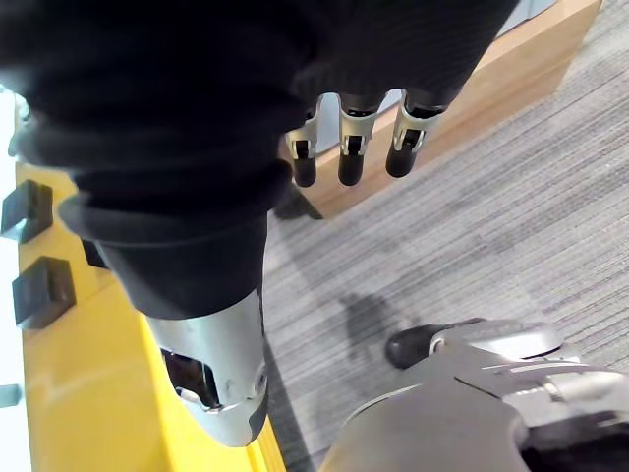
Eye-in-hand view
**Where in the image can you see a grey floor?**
x=491, y=226

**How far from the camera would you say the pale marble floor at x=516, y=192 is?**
Not in this picture

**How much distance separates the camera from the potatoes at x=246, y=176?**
Not in frame

